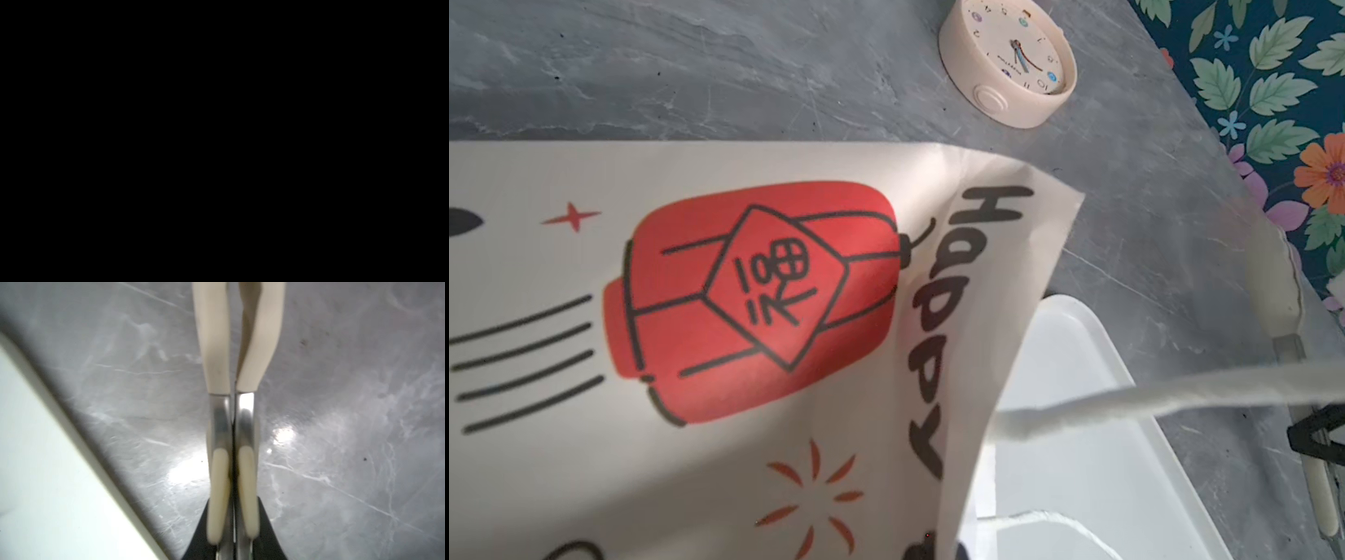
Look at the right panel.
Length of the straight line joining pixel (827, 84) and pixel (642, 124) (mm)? About 128 mm
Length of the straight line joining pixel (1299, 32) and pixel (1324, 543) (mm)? About 518 mm
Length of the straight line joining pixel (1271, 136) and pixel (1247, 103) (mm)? About 50 mm
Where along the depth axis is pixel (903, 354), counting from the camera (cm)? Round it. About 14 cm
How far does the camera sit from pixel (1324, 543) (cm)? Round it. About 42 cm
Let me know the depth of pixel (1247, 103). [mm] About 657 mm
